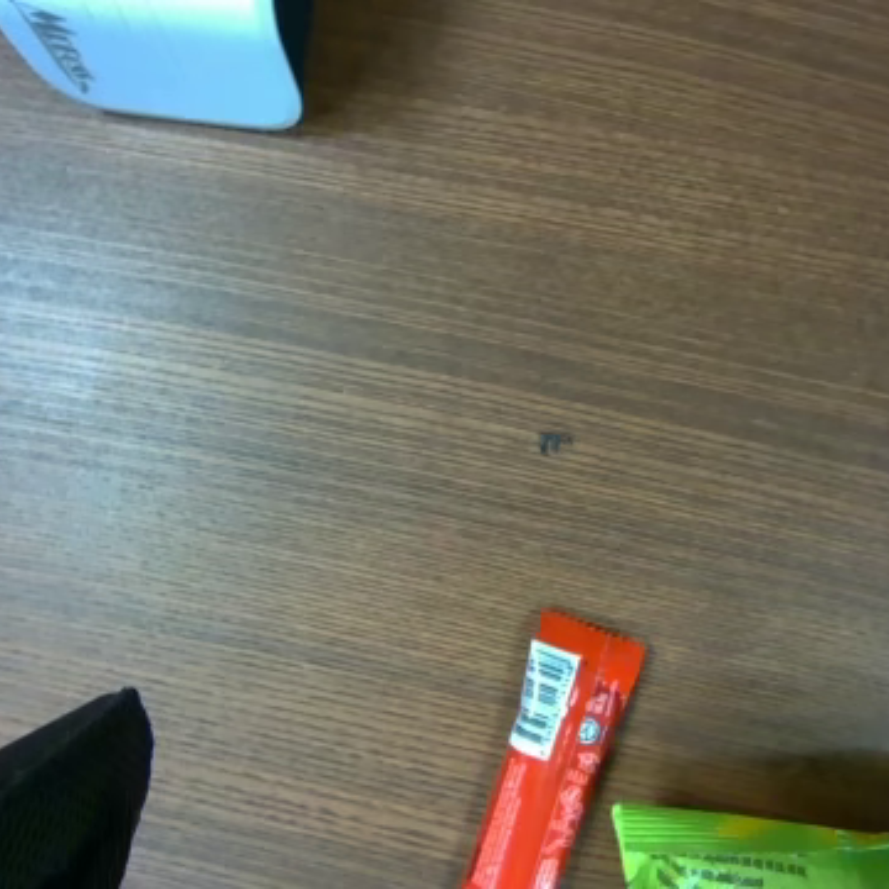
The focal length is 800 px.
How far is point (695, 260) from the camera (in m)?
0.268
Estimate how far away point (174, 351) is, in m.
0.267
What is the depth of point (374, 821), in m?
0.253
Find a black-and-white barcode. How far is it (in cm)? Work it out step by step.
Location: (554, 665)
Endpoints: (533, 754), (556, 648)
Size in pixels = √((556 - 533)² + (754 - 648)²) = 108 px
Physical size ≈ 3.2 cm
Depth = focal length · physical size / size in pixels = 800 · 3.2 / 108 = 23.7 cm
